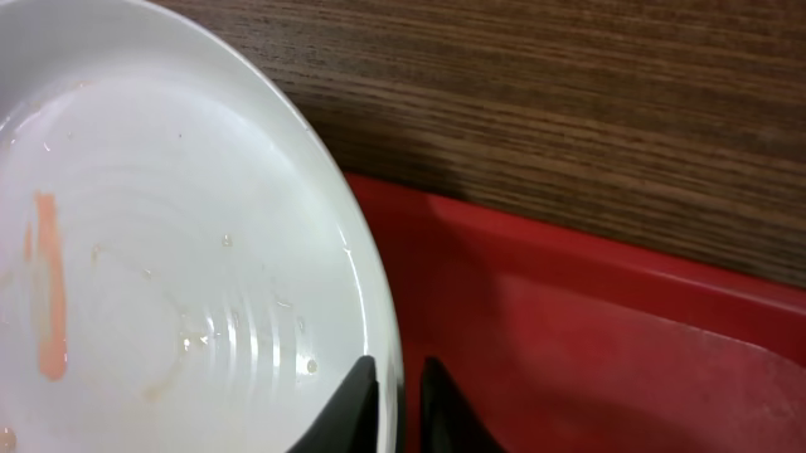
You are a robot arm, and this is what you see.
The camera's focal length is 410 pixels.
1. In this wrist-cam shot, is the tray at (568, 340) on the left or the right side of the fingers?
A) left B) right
B) right
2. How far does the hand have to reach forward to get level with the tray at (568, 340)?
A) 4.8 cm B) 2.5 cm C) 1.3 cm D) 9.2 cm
C) 1.3 cm
